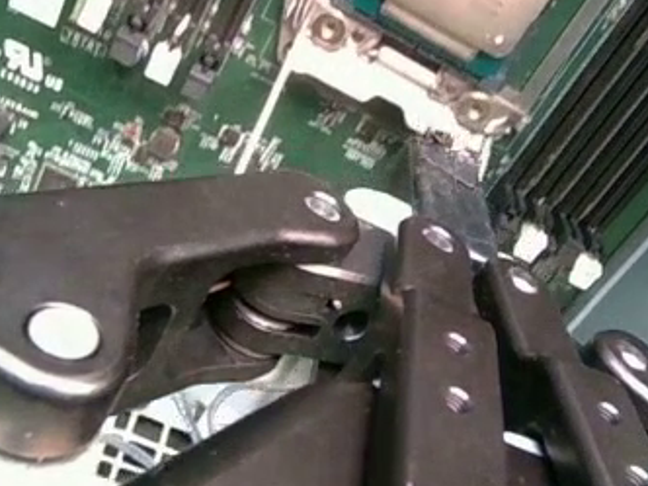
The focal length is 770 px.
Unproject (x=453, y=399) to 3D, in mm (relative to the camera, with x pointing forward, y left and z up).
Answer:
(84, -14, -17)

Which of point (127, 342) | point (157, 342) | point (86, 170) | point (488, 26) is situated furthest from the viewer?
point (86, 170)

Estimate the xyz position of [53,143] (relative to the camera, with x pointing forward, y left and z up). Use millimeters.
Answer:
(234, 80, 30)

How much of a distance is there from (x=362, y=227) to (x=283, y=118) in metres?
0.104

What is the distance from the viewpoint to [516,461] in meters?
0.091

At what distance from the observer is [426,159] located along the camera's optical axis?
0.517ft

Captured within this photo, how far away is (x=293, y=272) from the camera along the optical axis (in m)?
0.108

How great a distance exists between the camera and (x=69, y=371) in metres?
0.068

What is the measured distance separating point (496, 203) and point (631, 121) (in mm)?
45

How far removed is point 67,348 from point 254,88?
0.527 feet

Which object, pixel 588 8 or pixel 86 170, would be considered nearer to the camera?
pixel 588 8

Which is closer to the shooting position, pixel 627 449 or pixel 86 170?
pixel 627 449

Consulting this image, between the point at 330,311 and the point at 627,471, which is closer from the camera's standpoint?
the point at 627,471

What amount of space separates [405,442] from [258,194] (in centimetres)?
4.8

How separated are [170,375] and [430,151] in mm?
80

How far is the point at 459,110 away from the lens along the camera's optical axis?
0.703 feet

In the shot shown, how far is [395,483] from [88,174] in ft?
0.632

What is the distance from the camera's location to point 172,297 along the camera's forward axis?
96 mm

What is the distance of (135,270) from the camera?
84mm

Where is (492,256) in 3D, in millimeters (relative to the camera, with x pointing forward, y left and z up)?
(132, -29, -2)

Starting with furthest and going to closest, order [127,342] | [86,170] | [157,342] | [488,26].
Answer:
[86,170] → [488,26] → [157,342] → [127,342]

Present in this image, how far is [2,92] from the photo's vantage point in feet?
0.742

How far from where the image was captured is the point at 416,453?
0.072 m
